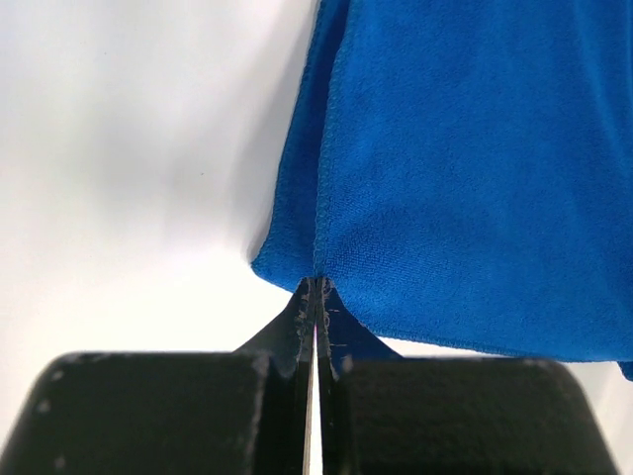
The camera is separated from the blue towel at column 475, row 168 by 23.1 centimetres.
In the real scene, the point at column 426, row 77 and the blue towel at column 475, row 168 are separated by 6.3 centimetres, point to point.
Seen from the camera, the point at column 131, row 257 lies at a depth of 18.2 centimetres.
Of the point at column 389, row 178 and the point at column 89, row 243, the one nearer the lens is the point at column 89, row 243.
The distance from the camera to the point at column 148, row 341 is 19.4 centimetres.
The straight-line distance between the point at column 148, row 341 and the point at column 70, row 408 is 18.2 centimetres.
